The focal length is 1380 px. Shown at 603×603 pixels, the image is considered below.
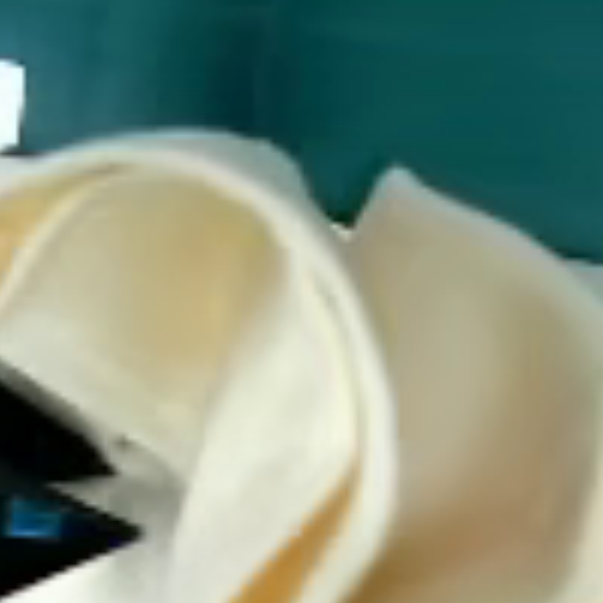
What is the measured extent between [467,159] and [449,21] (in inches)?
1.44

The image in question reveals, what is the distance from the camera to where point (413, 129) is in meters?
0.386

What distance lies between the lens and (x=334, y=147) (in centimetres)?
40.0

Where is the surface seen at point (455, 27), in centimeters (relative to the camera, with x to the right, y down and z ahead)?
(3.9, -7.0, 38.2)

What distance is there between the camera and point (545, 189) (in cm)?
36.3

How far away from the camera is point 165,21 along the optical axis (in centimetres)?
43.8

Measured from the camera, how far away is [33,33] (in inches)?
18.58

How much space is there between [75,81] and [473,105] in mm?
145

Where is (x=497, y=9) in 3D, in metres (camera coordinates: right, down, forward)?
(0.048, -0.072, 0.375)

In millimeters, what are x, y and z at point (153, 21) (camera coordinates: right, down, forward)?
(-46, -86, 442)

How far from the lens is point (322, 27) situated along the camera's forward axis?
1.328ft

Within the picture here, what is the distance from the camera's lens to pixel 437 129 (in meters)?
0.382

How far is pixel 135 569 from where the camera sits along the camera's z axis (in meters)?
0.414

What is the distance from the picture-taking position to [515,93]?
0.370 metres

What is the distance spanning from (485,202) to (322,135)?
0.055m
